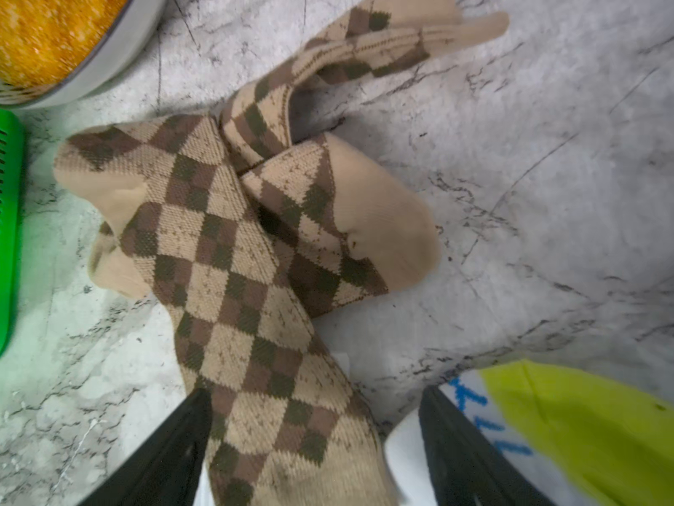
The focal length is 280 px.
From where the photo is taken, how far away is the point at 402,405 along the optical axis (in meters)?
0.132

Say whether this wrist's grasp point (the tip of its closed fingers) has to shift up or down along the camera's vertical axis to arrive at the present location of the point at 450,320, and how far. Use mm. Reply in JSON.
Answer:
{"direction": "up", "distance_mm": 21}

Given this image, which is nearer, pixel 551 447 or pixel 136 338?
pixel 551 447

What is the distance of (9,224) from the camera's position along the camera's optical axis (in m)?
0.191

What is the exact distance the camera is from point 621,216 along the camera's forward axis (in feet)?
0.397

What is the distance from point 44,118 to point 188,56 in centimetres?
14.3

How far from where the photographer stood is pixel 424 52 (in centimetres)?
12.4

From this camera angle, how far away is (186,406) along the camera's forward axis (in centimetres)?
8.2

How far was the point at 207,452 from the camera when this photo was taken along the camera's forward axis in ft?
0.439

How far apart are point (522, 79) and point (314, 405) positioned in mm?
165

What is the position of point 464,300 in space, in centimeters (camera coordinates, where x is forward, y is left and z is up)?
(13.0, -5.5, -1.9)

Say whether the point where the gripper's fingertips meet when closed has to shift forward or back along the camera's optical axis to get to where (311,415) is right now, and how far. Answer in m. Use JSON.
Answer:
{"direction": "forward", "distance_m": 0.027}

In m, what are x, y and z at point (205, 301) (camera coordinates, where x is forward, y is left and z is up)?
(0.139, 0.067, -0.022)

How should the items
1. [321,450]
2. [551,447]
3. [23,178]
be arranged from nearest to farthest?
1. [551,447]
2. [321,450]
3. [23,178]

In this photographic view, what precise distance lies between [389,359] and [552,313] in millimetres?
69

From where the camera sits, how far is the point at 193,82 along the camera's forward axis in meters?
0.178

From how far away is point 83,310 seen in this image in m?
0.178

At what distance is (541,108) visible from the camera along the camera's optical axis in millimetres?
132

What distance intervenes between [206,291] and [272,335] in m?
0.041

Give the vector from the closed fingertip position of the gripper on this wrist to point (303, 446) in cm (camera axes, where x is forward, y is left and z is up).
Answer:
(2.8, 0.8, -3.0)

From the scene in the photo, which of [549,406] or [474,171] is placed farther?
[474,171]

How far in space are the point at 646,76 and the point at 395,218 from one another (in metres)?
0.117

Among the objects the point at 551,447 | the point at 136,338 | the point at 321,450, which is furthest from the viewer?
the point at 136,338

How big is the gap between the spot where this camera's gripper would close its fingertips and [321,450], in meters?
0.039

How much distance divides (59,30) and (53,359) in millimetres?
198

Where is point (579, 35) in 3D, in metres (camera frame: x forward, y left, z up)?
(0.132, -0.107, 0.090)
